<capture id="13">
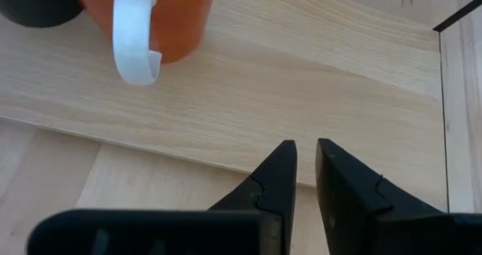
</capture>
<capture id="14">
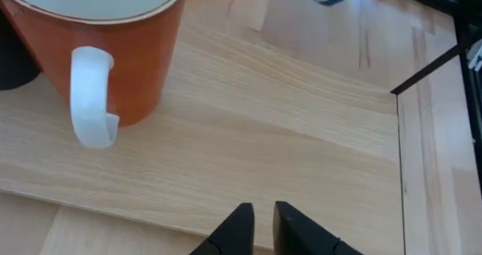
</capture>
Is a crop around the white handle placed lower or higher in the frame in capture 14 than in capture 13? Lower.
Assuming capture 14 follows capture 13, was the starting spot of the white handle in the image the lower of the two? No.
